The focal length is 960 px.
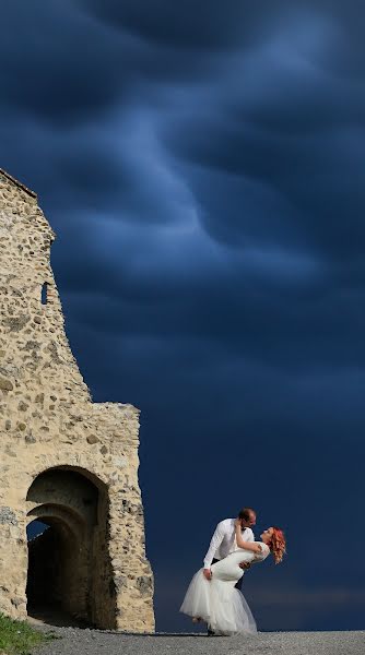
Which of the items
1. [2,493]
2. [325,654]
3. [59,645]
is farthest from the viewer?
[2,493]

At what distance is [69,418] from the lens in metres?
22.0

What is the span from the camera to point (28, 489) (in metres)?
21.7

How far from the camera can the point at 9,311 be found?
73.0 feet

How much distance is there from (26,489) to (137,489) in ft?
8.75

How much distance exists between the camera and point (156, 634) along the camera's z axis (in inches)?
667

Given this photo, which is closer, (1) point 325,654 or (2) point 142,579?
(1) point 325,654

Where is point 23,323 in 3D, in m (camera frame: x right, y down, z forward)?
(-3.68, -0.09, 22.33)

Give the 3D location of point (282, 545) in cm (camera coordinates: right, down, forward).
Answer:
(152, 332, 1471)

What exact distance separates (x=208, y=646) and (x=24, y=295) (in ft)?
37.3

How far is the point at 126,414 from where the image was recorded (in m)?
22.8

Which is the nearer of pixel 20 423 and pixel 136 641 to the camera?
pixel 136 641

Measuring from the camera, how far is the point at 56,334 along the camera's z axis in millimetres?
22672

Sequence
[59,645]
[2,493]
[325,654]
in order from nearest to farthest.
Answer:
[325,654] → [59,645] → [2,493]

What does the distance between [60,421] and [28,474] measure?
148 centimetres

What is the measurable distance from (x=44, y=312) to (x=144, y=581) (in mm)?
6578

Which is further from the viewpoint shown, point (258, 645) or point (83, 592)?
point (83, 592)

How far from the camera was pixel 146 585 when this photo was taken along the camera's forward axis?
70.1 feet

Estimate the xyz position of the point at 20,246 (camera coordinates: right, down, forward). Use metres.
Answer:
(-3.87, -1.94, 23.00)

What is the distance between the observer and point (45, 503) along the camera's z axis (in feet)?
72.0

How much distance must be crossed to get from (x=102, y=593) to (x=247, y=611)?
7763 mm

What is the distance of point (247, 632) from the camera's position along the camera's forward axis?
47.3 ft

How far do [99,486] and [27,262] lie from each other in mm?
5549
